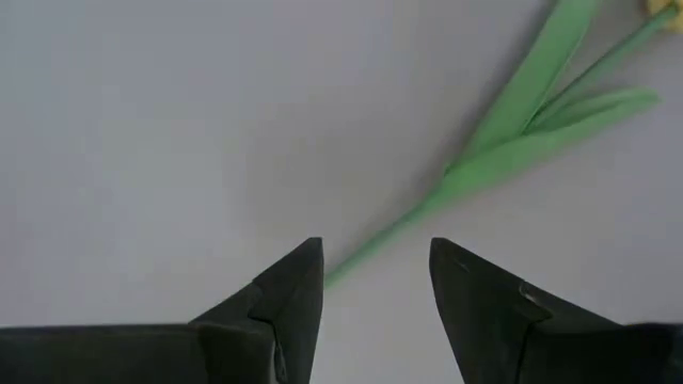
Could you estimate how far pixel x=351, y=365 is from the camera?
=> About 0.181 meters
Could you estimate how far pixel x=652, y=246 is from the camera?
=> About 0.157 meters
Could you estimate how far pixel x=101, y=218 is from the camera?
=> About 0.167 meters
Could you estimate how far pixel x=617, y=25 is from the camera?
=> About 0.135 meters
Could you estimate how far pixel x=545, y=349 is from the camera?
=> About 0.054 meters
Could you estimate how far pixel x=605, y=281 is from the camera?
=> About 0.162 meters
